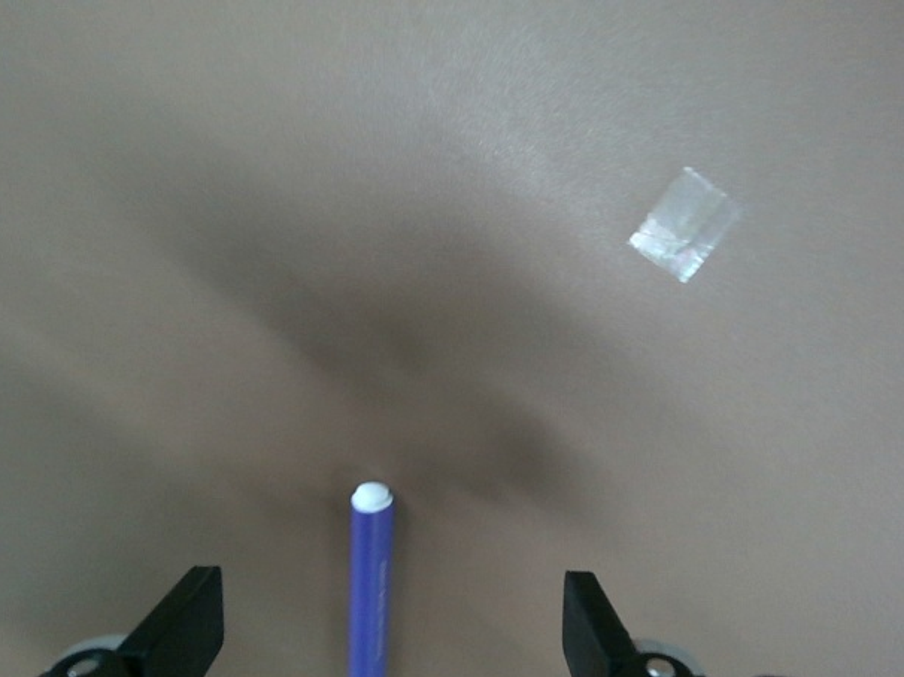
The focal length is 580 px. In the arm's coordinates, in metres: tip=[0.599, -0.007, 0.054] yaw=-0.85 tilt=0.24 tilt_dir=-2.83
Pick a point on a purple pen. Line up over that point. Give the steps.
Purple pen: pixel (370, 598)
Spot straight below the gripper: (418, 481)
Gap right in the picture ~ -0.018 m
Gap up in the picture ~ -0.048 m
Picture right, in the arm's axes = (cos(yaw), sin(yaw)) = (cos(-0.85), sin(-0.85)) = (0.660, -0.751)
Picture up, in the arm's axes = (-sin(yaw), cos(yaw)) = (0.751, 0.660)
Move = gap right * picture right + gap up * picture up = -0.018 * (0.660, -0.751) + (-0.048) * (0.751, 0.660) = (-0.048, -0.018) m
Target = tip + move = (0.599, -0.007) + (-0.048, -0.018) = (0.551, -0.025) m
Distance to move = sqrt((-0.048)**2 + (-0.018)**2) = 0.051 m
Lined up to begin with (within 0.02 m)? 0.051 >= 0.02, so no
